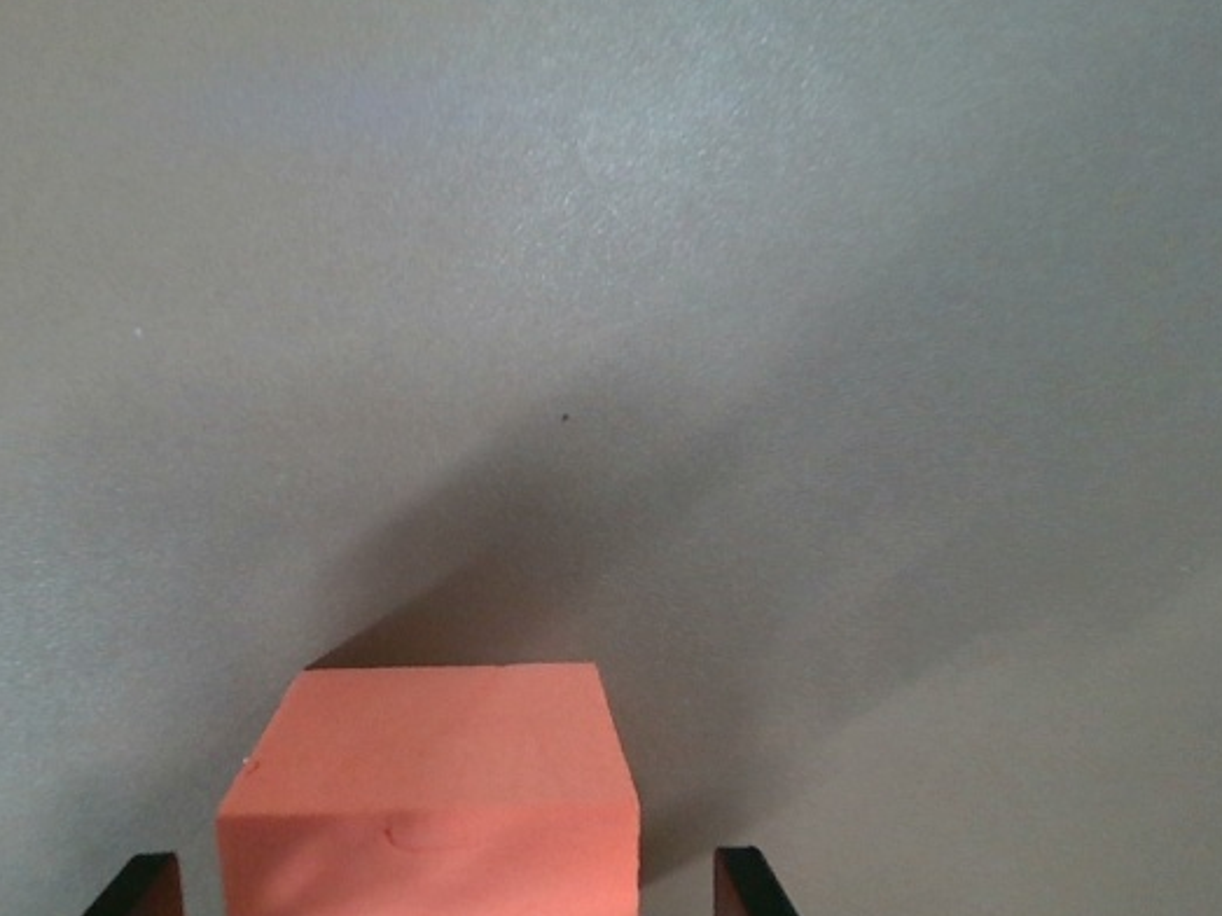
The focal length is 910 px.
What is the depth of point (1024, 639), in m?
0.184
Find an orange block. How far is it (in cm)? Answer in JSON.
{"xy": [428, 826], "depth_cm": 12.4}
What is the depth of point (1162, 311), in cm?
17.0
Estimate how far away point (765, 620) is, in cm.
18.1
